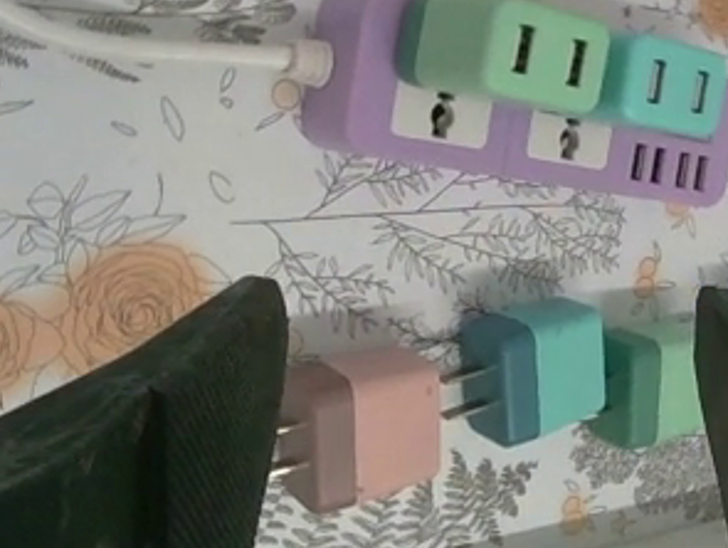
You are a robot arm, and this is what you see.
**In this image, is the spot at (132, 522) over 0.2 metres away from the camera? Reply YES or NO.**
NO

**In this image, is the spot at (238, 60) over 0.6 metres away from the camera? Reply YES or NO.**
NO

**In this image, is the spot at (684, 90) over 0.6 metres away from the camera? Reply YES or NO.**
NO

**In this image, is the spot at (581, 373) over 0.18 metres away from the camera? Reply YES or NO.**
YES

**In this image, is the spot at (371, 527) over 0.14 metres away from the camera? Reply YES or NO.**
YES

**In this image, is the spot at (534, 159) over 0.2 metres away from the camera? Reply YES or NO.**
YES

